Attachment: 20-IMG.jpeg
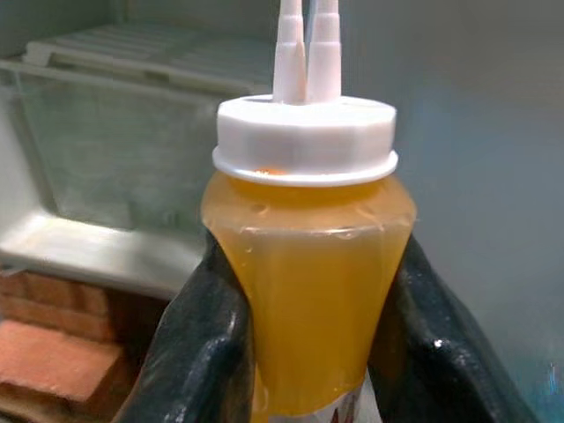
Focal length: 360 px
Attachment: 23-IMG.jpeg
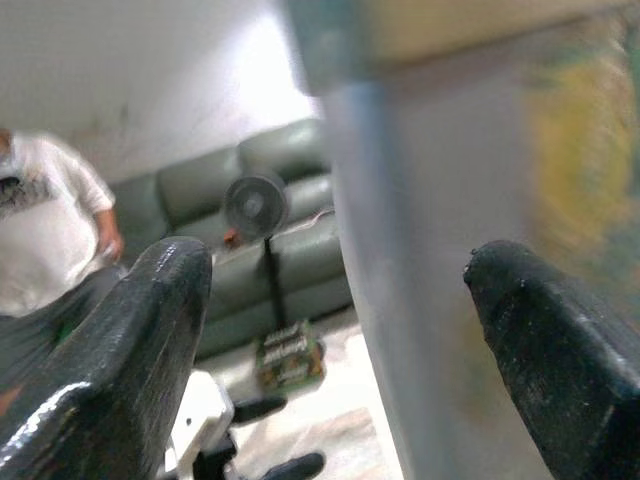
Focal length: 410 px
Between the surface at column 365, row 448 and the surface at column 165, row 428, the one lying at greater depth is the surface at column 365, row 448.
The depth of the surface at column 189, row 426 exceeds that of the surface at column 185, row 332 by 19 cm.
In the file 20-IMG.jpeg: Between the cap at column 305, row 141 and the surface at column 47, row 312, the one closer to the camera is the cap at column 305, row 141.
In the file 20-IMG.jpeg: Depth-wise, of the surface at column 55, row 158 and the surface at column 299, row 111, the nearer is the surface at column 299, row 111.
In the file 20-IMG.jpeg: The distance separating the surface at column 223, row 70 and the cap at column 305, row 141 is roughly 37 cm.
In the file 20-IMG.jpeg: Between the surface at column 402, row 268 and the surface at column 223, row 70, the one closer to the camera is the surface at column 402, row 268.
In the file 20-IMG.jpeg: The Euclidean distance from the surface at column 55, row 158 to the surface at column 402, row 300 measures 53 cm.
